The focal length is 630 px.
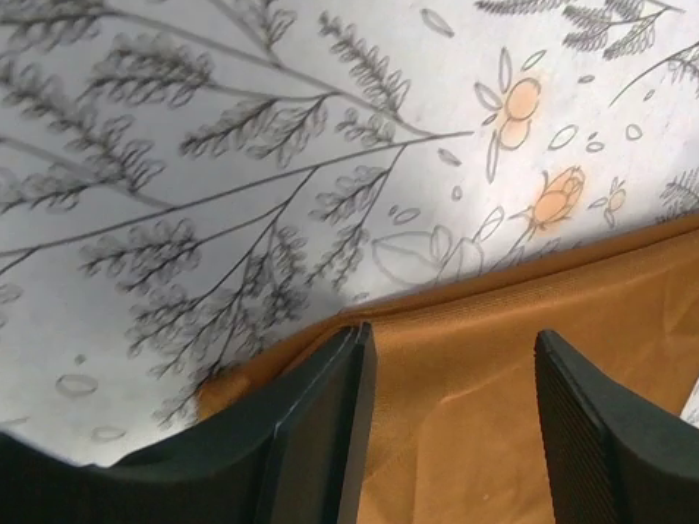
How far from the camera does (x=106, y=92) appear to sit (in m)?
0.097

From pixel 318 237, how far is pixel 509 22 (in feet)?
0.194

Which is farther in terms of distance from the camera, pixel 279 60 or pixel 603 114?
pixel 603 114

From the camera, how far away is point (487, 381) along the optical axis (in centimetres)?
19.2

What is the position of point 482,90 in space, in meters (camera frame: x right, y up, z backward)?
(0.029, 0.037, -0.132)

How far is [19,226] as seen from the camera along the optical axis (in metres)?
0.101

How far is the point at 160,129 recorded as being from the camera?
10.3 cm

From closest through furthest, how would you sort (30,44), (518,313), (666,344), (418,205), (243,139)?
(30,44) → (243,139) → (418,205) → (518,313) → (666,344)

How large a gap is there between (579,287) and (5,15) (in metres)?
0.160

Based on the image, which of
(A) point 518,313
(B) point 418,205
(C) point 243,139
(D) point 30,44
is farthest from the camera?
(A) point 518,313

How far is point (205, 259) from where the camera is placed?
121 mm

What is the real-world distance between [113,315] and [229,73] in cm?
4.7

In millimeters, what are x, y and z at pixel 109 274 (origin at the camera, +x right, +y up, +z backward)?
(-39, -2, -113)

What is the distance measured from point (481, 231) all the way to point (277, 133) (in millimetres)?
65

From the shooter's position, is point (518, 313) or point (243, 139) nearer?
point (243, 139)

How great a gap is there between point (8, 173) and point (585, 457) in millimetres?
89

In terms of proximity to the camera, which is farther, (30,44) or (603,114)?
(603,114)

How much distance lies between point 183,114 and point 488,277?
0.311 feet

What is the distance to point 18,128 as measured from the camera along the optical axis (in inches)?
3.70

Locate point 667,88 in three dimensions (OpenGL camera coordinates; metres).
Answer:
(0.090, 0.050, -0.166)

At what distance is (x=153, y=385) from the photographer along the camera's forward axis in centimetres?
13.1

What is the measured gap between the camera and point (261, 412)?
95mm

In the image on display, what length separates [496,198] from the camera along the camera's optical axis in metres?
0.154
